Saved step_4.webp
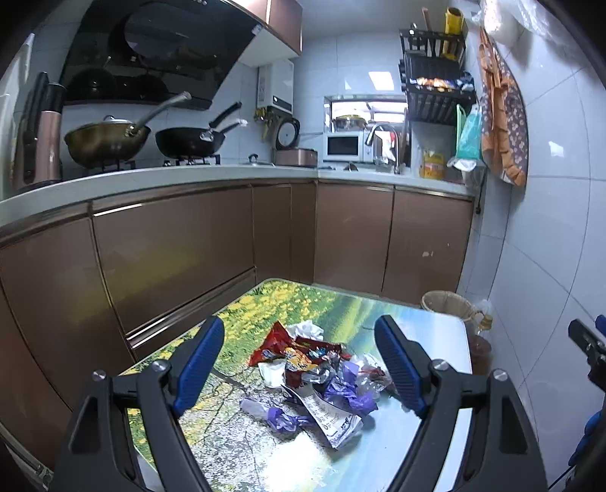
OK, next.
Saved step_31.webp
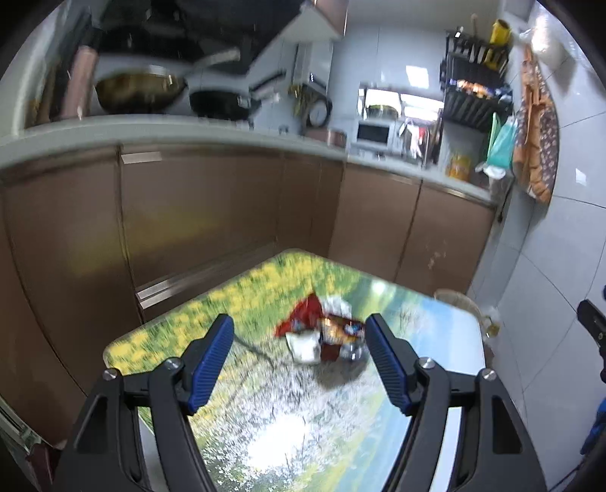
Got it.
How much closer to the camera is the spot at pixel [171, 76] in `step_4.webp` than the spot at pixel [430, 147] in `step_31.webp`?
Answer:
68.7 centimeters
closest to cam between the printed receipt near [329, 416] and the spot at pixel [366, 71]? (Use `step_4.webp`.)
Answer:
the printed receipt near [329, 416]
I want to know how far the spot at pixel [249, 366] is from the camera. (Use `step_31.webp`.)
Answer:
around 31.3 centimeters
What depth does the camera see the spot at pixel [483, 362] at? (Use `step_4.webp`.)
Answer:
around 62.7 centimeters
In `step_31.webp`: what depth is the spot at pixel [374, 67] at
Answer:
around 138.8 centimeters
